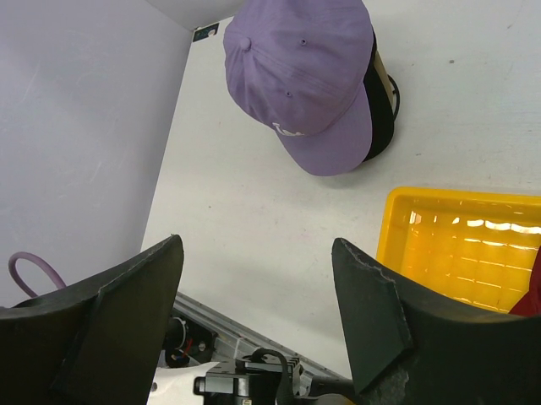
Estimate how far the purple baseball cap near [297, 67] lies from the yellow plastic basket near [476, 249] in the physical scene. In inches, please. 12.2
